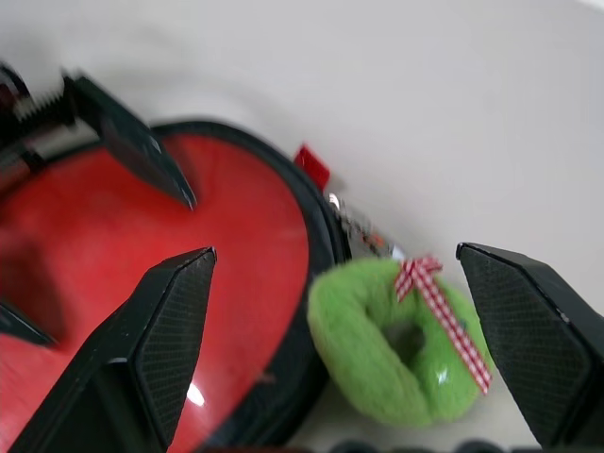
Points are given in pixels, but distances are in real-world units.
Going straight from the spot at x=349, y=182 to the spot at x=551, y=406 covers 13 cm.
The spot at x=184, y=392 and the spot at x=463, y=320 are 10 cm apart.
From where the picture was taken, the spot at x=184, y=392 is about 8 cm away.
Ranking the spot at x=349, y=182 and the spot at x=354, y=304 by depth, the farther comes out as the spot at x=349, y=182.
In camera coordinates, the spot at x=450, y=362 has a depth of 12 cm.
